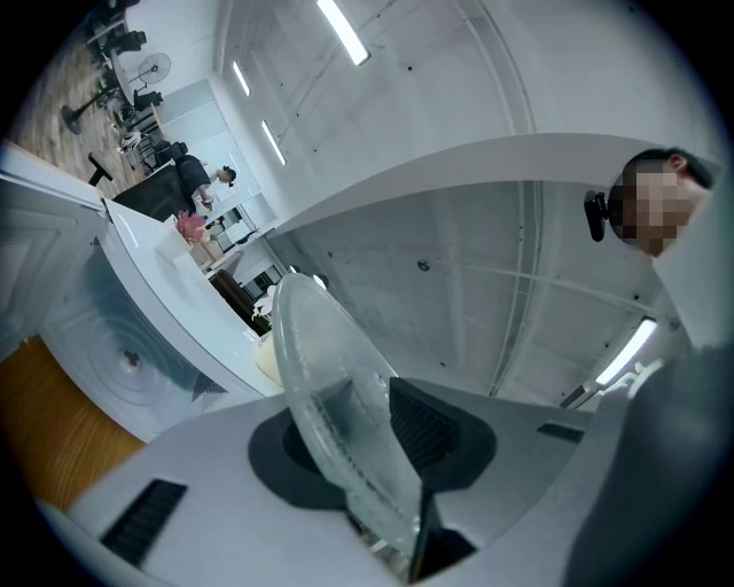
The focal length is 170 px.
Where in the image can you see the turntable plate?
[326,368]

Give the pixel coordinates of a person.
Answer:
[701, 297]

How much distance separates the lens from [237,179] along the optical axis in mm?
2989

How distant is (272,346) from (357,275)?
12.158ft

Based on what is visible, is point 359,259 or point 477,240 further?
point 359,259

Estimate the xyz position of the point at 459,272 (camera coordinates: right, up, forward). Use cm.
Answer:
(126.0, 30.8, 220.3)

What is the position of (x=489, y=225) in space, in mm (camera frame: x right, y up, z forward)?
(1327, 759, 1589)

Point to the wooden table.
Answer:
[46,417]

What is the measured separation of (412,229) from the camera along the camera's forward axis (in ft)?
7.335

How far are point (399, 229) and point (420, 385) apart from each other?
2.518 meters

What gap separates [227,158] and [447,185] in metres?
4.747

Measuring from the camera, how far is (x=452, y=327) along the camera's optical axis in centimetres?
295.1

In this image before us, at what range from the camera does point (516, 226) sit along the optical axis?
4.594 feet

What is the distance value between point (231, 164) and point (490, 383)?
7.686 metres

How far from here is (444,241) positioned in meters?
2.058

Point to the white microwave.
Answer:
[171,287]

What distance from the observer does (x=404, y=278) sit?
2981 mm

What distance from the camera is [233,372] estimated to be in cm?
18.6

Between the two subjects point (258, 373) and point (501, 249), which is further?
point (501, 249)

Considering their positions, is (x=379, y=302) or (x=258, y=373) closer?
(x=258, y=373)

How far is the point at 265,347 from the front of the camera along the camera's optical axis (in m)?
0.288
